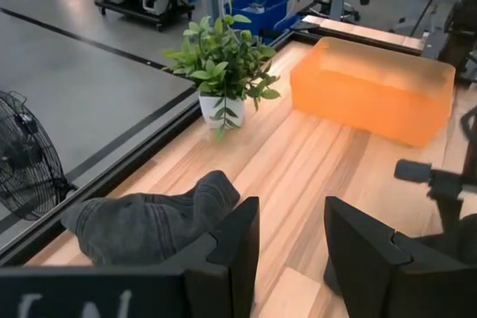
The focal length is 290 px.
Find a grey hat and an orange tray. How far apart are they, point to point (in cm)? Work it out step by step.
Grey hat: at (134, 229), depth ≈ 27.8 cm
Orange tray: at (380, 89), depth ≈ 41.7 cm
Difference across the image ≈ 34.1 cm
Depth difference = 41.7 - 27.8 = 13.9 cm
Straight-line distance = √(difference across the image² + depth difference²) = √(34.1² + 13.9²) = 36.8 cm
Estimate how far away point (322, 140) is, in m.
0.466
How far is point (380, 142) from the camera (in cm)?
46.3
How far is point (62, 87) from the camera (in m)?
2.108
